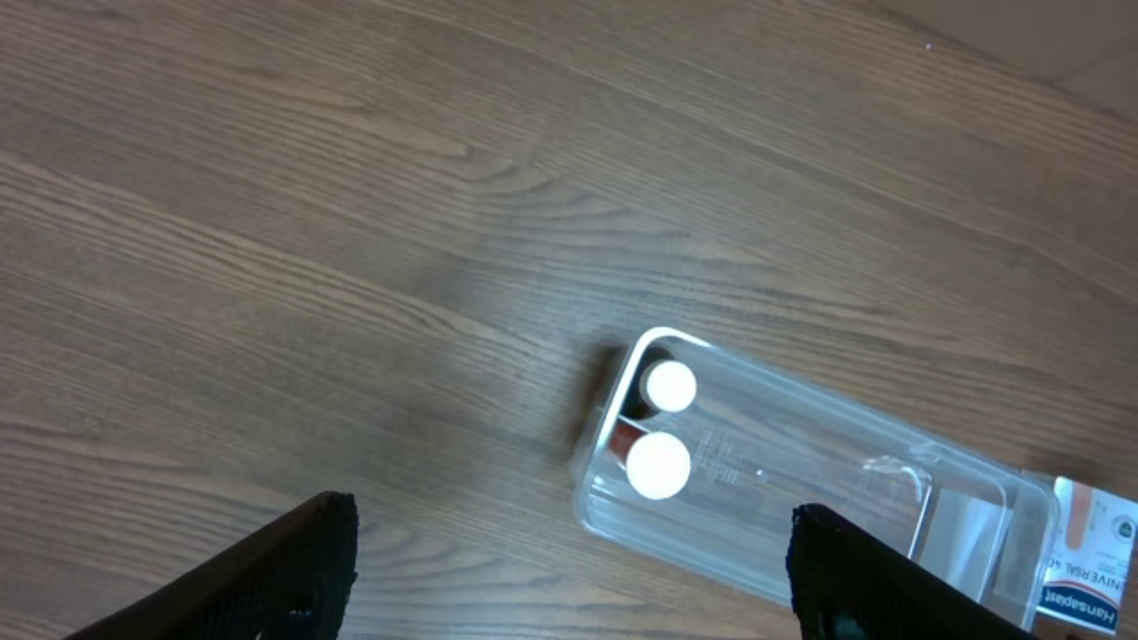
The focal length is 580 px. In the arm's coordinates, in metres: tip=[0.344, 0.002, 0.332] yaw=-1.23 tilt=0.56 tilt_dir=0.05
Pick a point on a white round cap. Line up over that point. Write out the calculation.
White round cap: at (658, 463)
Where the gripper would land: (490, 401)
Error right in the picture ≈ 0.083 m
Error up in the picture ≈ -0.024 m
Picture right, in the arm's axes = (cos(yaw), sin(yaw)) = (cos(-1.23), sin(-1.23)) = (0.334, -0.942)
Picture up, in the arm's axes = (-sin(yaw), cos(yaw)) = (0.942, 0.334)
Move = error right · picture right + error up · picture up = 0.083 · (0.334, -0.942) + (-0.024) · (0.942, 0.334) = (0.005, -0.086) m
New position = tip + move = (0.344, 0.002) + (0.005, -0.086) = (0.349, -0.084) m
Length of the move = √(0.005² + (-0.086)²) = 0.086 m
Already lined up (within 0.02 m)? 0.086 ≥ 0.02, so no
